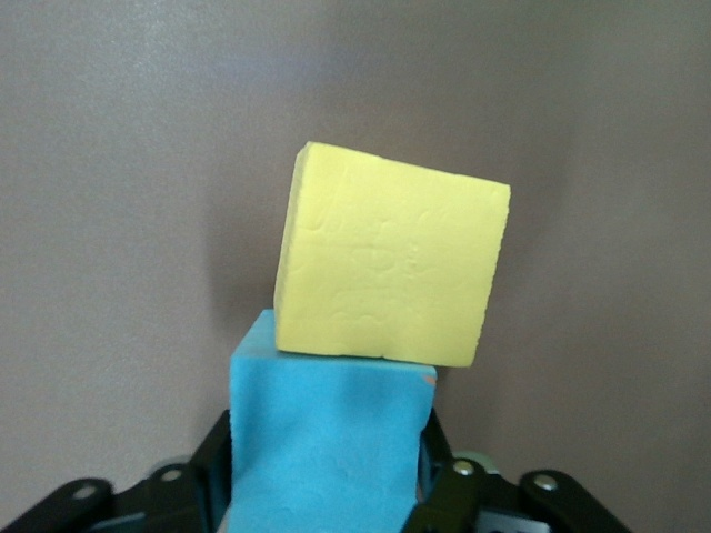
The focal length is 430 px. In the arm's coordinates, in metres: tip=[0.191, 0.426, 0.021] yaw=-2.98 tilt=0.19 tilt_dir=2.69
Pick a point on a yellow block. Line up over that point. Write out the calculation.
Yellow block: pixel (388, 265)
Going straight down, the gripper lands at: (329, 424)
Offset right in the picture ≈ 0.015 m
Offset up in the picture ≈ 0.067 m
Picture right, in the arm's axes = (cos(yaw), sin(yaw)) = (cos(-2.98), sin(-2.98)) = (-0.987, -0.161)
Picture up, in the arm's axes = (-sin(yaw), cos(yaw)) = (0.161, -0.987)
Move = offset right * picture right + offset up * picture up = 0.015 * (-0.987, -0.161) + 0.067 * (0.161, -0.987) = (-0.004, -0.069) m
Target = tip + move = (0.191, 0.426) + (-0.004, -0.069) = (0.187, 0.357) m
Length of the move = sqrt((-0.004)^2 + (-0.069)^2) = 0.069 m
Lined up already (within 0.02 m)? 0.069 >= 0.02, so no
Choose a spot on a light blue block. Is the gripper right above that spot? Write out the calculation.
Light blue block: pixel (329, 450)
Going straight down, the gripper lands at: (329, 424)
Offset right in the picture ≈ -0.004 m
Offset up in the picture ≈ 0.013 m (measured parallel to the ground, though from here the point appears below the landing spot)
Picture right, in the arm's axes = (cos(yaw), sin(yaw)) = (cos(-2.98), sin(-2.98)) = (-0.987, -0.161)
Picture up, in the arm's axes = (-sin(yaw), cos(yaw)) = (0.161, -0.987)
Move = offset right * picture right + offset up * picture up = -0.004 * (-0.987, -0.161) + 0.013 * (0.161, -0.987) = (0.006, -0.012) m
Target = tip + move = (0.191, 0.426) + (0.006, -0.012) = (0.197, 0.414) m
Length of the move = sqrt(0.006^2 + (-0.012)^2) = 0.013 m
Lined up (within 0.02 m)? 0.013 < 0.02, so yes
